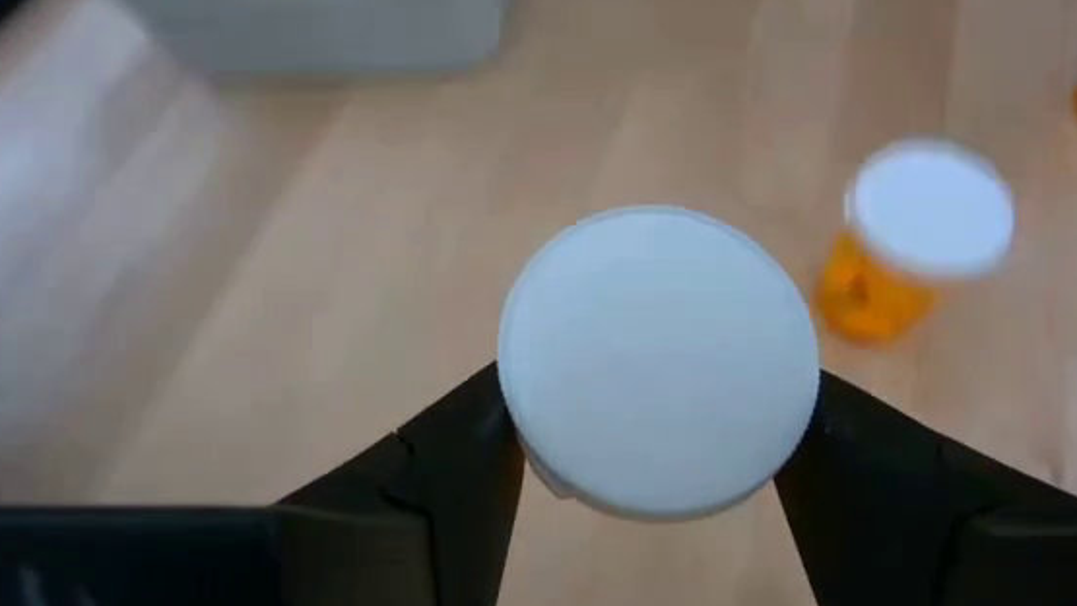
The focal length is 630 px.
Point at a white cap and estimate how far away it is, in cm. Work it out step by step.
Pixel: (658, 354)
Opposite edges: (499, 362), (817, 362)
Apparent size = 817 - 499 = 318 px
Actual size: about 4.4 cm
Distance from the camera = focal length * actual size / apparent size = 630 * 4.4 / 318 = 8.7 cm
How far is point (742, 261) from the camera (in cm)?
9.4
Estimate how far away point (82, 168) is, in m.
0.302
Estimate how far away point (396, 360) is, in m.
0.244
